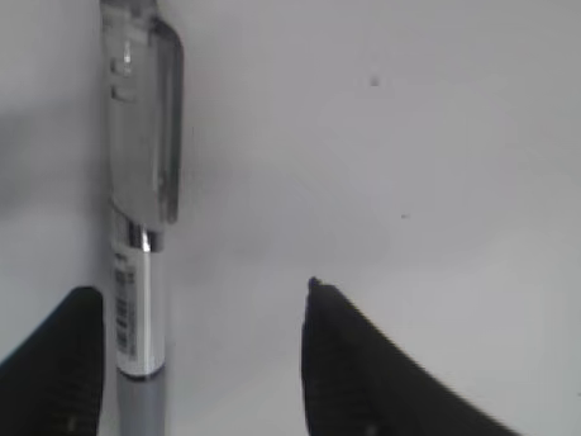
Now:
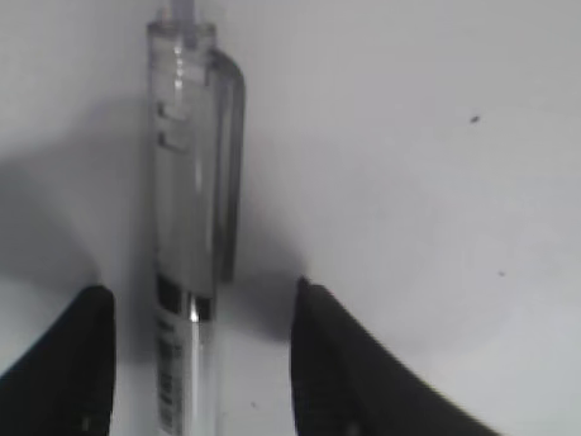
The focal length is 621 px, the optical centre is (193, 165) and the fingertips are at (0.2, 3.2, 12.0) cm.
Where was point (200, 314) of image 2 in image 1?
[151, 245]
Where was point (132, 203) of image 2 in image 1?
[90, 150]
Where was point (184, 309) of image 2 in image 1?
[136, 241]
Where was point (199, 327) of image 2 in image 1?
[150, 256]
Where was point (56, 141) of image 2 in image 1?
[30, 103]
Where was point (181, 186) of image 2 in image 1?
[130, 131]
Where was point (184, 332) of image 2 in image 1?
[136, 261]
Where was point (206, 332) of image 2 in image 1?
[157, 261]
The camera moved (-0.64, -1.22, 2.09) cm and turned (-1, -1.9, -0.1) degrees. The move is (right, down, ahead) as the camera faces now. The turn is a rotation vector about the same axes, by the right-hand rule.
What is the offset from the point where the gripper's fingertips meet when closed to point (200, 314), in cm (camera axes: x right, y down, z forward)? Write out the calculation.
In image 1: (151, 245)
Lens distortion: small
With the camera's turn undone = (151, 245) rotated by (1, 1.9, 0.1) degrees = (172, 234)
Shift in y = 234 − 314 = -80 px
Pixels from centre = 234 − 165 = 69 px
Depth = (focal length × move down − pixels from centre × move ahead) ÷ shift = (621 × (-1.22) − 69 × 2.09) ÷ (-80) = (-757.62 − 144.21) ÷ (-80) = -901.83 ÷ (-80) = 11.3 cm
Right of the camera = (x − centre x) × depth ÷ focal length = (200 − 193) × 11.3 ÷ 621 = 0.1 cm
Down from the camera = (y − centre y) × depth ÷ focal length = (314 − 165) × 11.3 ÷ 621 = 2.7 cm
Offset = (right, down, depth) − fingertips = (0.1, 2.7, 11.3) − (0.2, 3.2, 12.0) = (-0.1, -0.5, -0.7) cm
Would closing now pinch that exact spot? yes
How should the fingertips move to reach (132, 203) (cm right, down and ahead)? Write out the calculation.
In image 1: (90, 150)
Lens distortion: small
With the camera's turn undone = (90, 150) rotated by (1, 1.9, 0.1) degrees = (111, 139)
Shift in y = 139 − 203 = -64 px
Pixels from centre = 139 − 165 = -26 px
Depth = (focal length × move down − pixels from centre × move ahead) ÷ shift = (621 × (-1.22) − (-26) × 2.09) ÷ (-64) = (-757.62 − (-54.34)) ÷ (-64) = -703.28 ÷ (-64) = 11.0 cm
Right of the camera = (x − centre x) × depth ÷ focal length = (132 − 193) × 11.0 ÷ 621 = -1.1 cm
Down from the camera = (y − centre y) × depth ÷ focal length = (203 − 165) × 11.0 ÷ 621 = 0.7 cm
Offset = (right, down, depth) − fingertips = (-1.1, 0.7, 11.0) − (0.2, 3.2, 12.0) = (-1.3, -2.5, -1.0) cm
Would closing now pinch that exact spot? no
